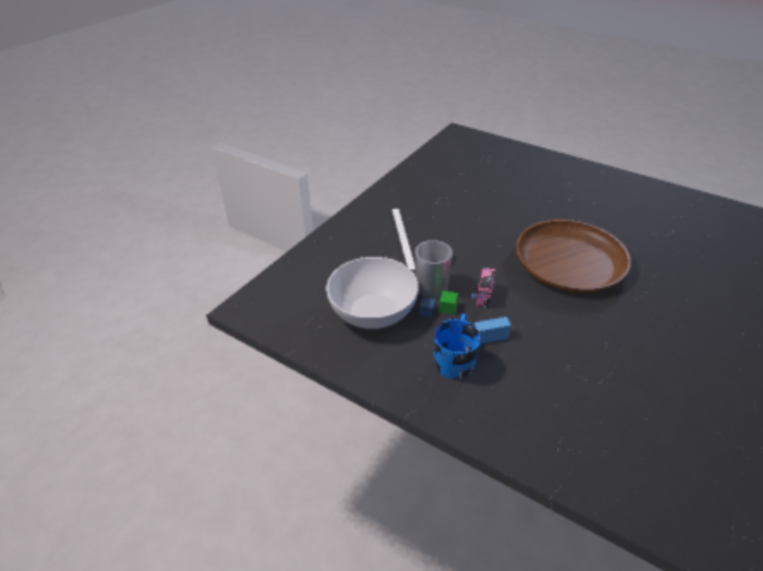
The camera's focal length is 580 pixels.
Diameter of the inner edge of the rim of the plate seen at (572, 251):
23.2 centimeters
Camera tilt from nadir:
48°
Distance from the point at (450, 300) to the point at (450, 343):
10.2 centimeters
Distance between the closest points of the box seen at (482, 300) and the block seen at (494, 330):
6.4 centimeters
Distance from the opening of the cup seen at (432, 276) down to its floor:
8.9 centimeters
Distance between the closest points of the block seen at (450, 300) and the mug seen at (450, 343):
5.5 centimeters
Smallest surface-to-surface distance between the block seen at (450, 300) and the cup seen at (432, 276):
1.3 centimeters
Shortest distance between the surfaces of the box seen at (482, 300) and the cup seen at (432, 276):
6.4 centimeters
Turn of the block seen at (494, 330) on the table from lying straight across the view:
12°
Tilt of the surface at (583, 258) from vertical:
90°
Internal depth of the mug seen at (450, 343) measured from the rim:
7.0 centimeters
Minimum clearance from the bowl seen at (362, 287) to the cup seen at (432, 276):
1.6 centimeters
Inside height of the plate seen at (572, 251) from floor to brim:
2.7 centimeters
